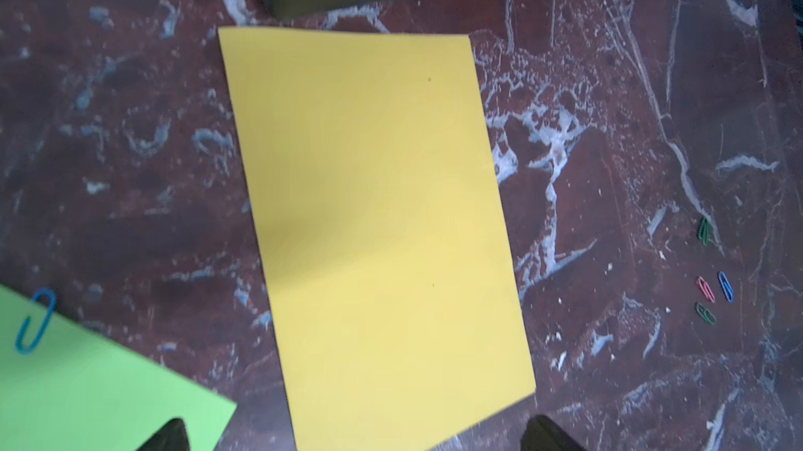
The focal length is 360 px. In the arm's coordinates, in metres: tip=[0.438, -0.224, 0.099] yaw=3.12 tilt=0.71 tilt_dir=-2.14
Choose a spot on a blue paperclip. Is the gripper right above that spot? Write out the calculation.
Blue paperclip: pixel (45, 291)
Where the gripper would land: (289, 366)
Error right in the picture ≈ -0.092 m
Error up in the picture ≈ 0.034 m
Picture right, in the arm's axes = (cos(yaw), sin(yaw)) = (cos(3.12), sin(3.12)) = (-1.000, 0.022)
Picture up, in the arm's axes = (-sin(yaw), cos(yaw)) = (-0.022, -1.000)
Move = error right × picture right + error up × picture up = -0.092 × (-1.000, 0.022) + 0.034 × (-0.022, -1.000) = (0.091, -0.036) m
New position = tip + move = (0.438, -0.224) + (0.091, -0.036) = (0.529, -0.260) m
Distance to move = √(0.091² + (-0.036)²) = 0.098 m
Lined up (within 0.02 m)? 0.098 ≥ 0.02, so no
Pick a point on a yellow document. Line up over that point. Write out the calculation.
Yellow document: pixel (374, 192)
Where the gripper would land: (289, 366)
Error right in the picture ≈ 0.042 m
Error up in the picture ≈ 0.080 m
Picture right, in the arm's axes = (cos(yaw), sin(yaw)) = (cos(3.12), sin(3.12)) = (-1.000, 0.022)
Picture up, in the arm's axes = (-sin(yaw), cos(yaw)) = (-0.022, -1.000)
Move = error right × picture right + error up × picture up = 0.042 × (-1.000, 0.022) + 0.080 × (-0.022, -1.000) = (-0.044, -0.079) m
New position = tip + move = (0.438, -0.224) + (-0.044, -0.079) = (0.394, -0.303) m
Distance to move = √((-0.044)² + (-0.079)²) = 0.090 m
Already lined up (within 0.02 m)? 0.090 ≥ 0.02, so no
